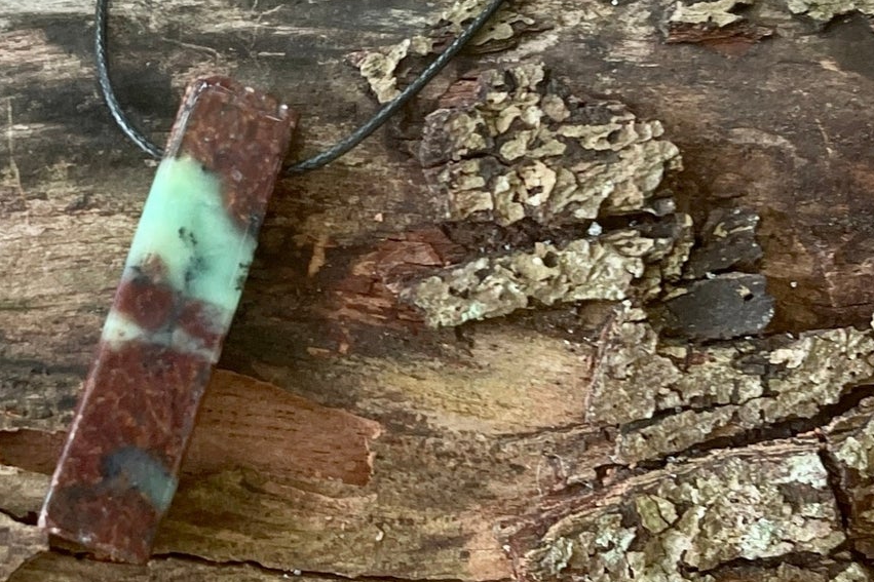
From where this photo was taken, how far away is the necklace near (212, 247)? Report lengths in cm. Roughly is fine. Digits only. 19
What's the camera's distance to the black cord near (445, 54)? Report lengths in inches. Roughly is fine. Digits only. 8
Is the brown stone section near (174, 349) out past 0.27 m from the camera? no
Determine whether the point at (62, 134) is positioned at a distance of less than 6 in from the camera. no
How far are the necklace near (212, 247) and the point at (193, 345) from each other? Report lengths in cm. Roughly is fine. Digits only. 1
